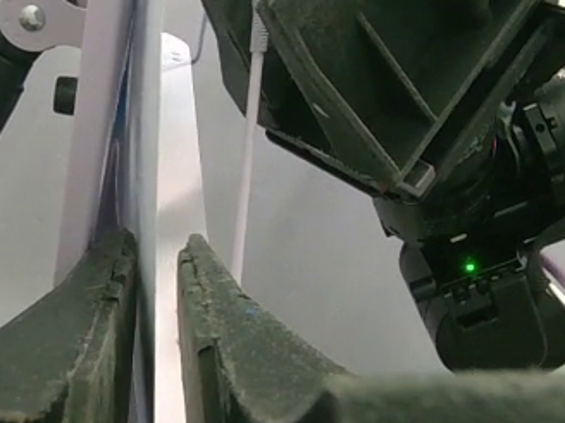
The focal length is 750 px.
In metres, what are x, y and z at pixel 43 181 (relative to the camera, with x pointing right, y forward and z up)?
(-0.268, 0.810, 0.033)

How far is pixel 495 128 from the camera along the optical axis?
0.316m

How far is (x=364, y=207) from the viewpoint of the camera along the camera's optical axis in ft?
2.450

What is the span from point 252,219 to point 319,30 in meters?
0.580

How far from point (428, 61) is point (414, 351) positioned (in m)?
0.587

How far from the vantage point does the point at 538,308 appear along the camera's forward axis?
1.176 feet

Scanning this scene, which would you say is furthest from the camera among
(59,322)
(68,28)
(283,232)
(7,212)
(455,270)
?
(7,212)

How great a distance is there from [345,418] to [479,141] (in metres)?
0.276

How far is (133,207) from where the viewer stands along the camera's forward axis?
127mm

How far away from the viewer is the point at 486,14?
235mm

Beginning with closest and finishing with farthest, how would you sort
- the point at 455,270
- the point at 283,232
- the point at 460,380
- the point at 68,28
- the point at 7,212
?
the point at 460,380, the point at 68,28, the point at 455,270, the point at 283,232, the point at 7,212

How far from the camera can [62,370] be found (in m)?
0.078

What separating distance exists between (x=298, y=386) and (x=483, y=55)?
18.4cm

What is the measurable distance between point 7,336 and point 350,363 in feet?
2.405

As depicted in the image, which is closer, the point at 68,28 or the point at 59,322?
the point at 59,322

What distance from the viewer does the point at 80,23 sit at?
288 mm

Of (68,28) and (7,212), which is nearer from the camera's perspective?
(68,28)

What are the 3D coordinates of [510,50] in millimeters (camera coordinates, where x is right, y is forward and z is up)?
(74, 254, 53)

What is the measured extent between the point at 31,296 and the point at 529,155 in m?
0.677

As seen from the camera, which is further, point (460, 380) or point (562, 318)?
point (562, 318)

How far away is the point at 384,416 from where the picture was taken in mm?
34

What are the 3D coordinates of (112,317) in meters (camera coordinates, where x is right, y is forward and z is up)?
(-0.022, 0.096, -0.014)

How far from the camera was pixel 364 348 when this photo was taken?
792 millimetres
